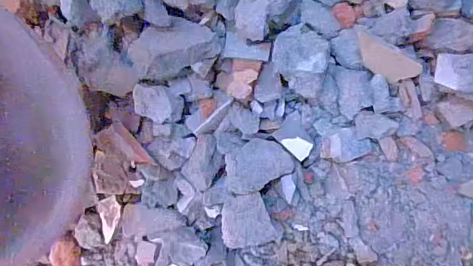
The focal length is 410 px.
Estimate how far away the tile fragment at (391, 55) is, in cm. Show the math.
Edges: (356, 34), (422, 72)
Physical size ≈ 8.3 cm
Size in pixels = sqrt((422 - 356)^2 + (72 - 34)^2) = 76 px
Distance from the camera = focal length * physical size / size in pixels = 410 * 8.3 / 76 = 44.8 cm
